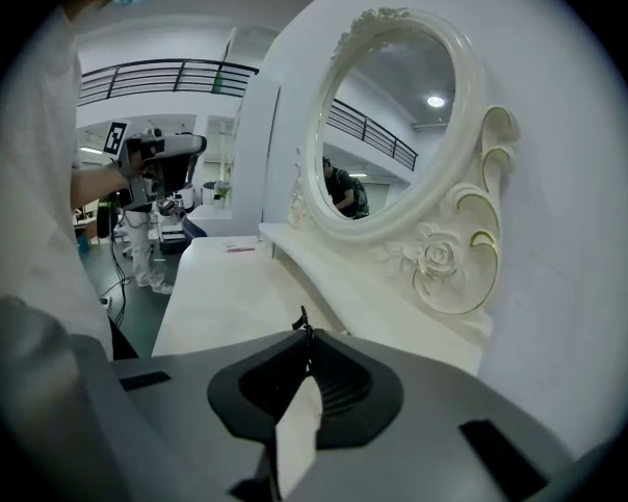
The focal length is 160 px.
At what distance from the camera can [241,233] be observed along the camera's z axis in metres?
1.209

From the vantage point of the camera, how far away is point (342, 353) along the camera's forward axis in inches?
2.88

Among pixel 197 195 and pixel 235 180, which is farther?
pixel 197 195

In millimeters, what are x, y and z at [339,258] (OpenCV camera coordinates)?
(65, 19, 398)

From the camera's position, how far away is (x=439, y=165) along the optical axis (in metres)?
0.174

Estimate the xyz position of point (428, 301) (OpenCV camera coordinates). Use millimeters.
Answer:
(182, 80, 209)

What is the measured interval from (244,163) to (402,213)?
117.9cm

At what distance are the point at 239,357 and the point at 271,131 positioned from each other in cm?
138.4

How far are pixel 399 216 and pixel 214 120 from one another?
151.76 inches

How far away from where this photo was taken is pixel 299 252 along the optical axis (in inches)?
15.83

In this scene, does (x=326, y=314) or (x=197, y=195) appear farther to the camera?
(x=197, y=195)

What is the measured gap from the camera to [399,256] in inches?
10.10

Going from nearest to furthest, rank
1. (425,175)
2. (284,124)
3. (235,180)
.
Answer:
(425,175), (284,124), (235,180)

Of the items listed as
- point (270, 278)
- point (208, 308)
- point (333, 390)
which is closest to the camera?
point (333, 390)

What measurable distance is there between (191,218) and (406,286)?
53.10 inches

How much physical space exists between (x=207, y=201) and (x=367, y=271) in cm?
256.4

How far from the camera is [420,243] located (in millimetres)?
219

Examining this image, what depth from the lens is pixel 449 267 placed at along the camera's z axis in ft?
0.568

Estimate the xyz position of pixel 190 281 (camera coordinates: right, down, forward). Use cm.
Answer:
(-31.3, 7.6, 33.7)

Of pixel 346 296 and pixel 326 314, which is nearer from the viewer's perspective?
pixel 346 296

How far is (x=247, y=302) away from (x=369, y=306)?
0.816 ft

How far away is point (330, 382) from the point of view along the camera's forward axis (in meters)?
0.079

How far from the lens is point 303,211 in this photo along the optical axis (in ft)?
1.816
